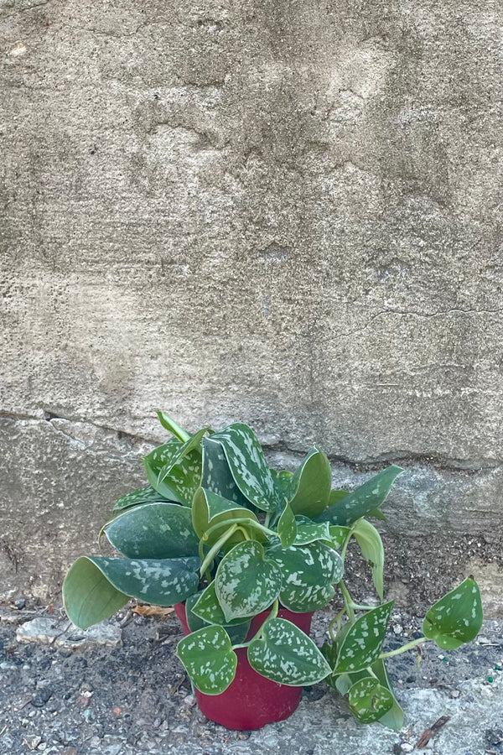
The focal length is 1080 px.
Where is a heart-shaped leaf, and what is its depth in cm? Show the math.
Location: (126, 583)
Edges: (64, 595), (198, 573)
Size in pixels = √((198 - 64)² + (595 - 573)²) = 136 px
Physical size ≈ 9.6 cm
Depth = focal length × physical size / size in pixels = 1080 × 9.6 / 136 = 76.2 cm
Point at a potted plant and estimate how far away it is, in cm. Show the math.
Location: (257, 576)
Edges: (116, 502), (455, 647)
Size in pixels = √((455 - 116)² + (647 - 502)²) = 369 px
Physical size ≈ 26.7 cm
Depth = focal length × physical size / size in pixels = 1080 × 26.7 / 369 = 78.1 cm
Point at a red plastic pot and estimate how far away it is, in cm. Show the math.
Location: (250, 684)
Edges: (238, 729), (280, 608)
Size in pixels = √((280 - 238)² + (729 - 608)²) = 128 px
Physical size ≈ 9.6 cm
Depth = focal length × physical size / size in pixels = 1080 × 9.6 / 128 = 81.0 cm
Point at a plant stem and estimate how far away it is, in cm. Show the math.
Location: (238, 522)
Edges: (203, 533), (277, 533)
Size in pixels = 277 - 203 = 74 px
Physical size ≈ 5.1 cm
Depth = focal length × physical size / size in pixels = 1080 × 5.1 / 74 = 74.4 cm
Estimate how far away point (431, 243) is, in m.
0.896
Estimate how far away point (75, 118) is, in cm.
89.4
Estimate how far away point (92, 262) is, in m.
0.915
